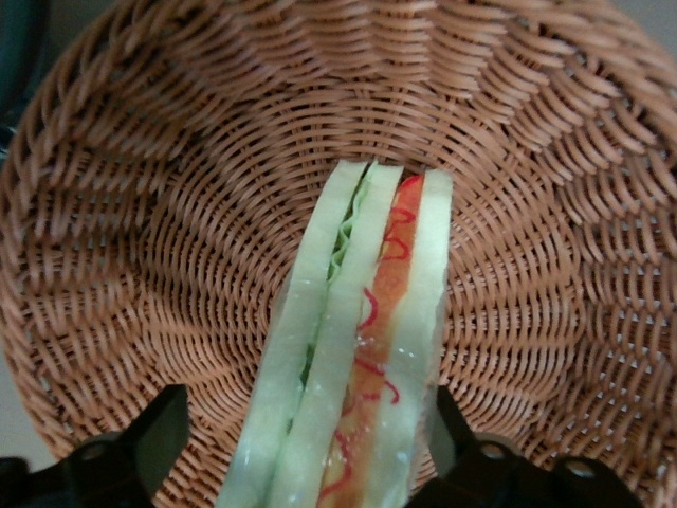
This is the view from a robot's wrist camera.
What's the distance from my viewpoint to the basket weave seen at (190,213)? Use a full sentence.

The camera is separated from the basket weave seen at (190,213) by 19.3 centimetres.

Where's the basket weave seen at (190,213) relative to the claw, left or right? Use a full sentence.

Compared with the jaws, the basket weave seen at (190,213) is off to the left.

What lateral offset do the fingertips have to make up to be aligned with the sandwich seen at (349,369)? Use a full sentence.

The left-right offset of the sandwich seen at (349,369) with respect to the end effector is 1.4 centimetres right.

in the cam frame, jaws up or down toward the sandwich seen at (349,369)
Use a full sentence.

In the gripper's camera frame, the direction toward the sandwich seen at (349,369) is up.

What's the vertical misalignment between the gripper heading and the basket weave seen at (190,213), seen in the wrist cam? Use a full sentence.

From the hand camera's perspective, the basket weave seen at (190,213) is offset from the gripper centerline by 6.8 centimetres up.

